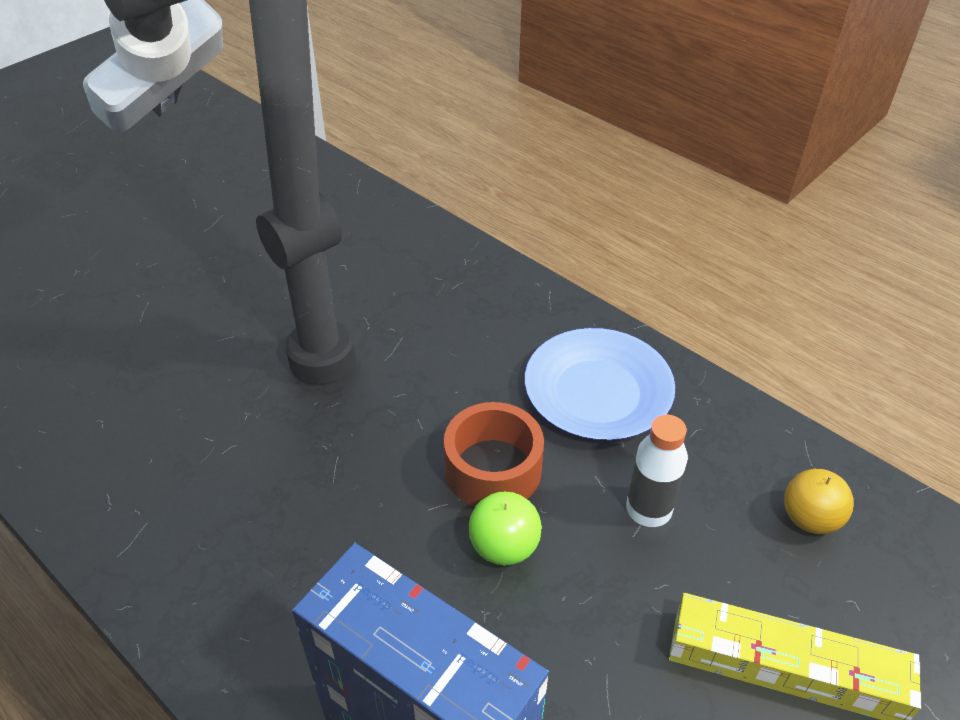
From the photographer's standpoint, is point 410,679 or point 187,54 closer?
point 410,679

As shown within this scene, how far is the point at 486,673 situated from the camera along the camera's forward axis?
0.528 metres

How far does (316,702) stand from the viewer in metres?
0.734

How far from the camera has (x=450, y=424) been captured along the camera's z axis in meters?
0.875

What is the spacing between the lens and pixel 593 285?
2034 mm

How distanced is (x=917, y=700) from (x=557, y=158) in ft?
6.133

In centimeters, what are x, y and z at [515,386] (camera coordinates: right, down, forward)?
(3.9, 2.9, 97.4)

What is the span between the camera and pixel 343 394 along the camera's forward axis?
3.168 ft

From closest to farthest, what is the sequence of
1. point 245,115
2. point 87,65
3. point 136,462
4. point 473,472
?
point 473,472 < point 136,462 < point 245,115 < point 87,65

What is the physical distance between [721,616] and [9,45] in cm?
138.1

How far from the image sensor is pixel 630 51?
2.316 meters

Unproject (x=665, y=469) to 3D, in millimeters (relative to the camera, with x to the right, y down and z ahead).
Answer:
(163, 96, 788)

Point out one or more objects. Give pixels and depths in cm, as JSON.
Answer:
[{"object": "box", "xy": [796, 659], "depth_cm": 72.2}]

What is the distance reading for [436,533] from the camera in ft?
2.775

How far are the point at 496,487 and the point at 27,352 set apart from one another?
567 millimetres

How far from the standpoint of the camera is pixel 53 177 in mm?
1239

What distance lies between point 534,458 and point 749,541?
0.216 m

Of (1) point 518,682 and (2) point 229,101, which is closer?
(1) point 518,682
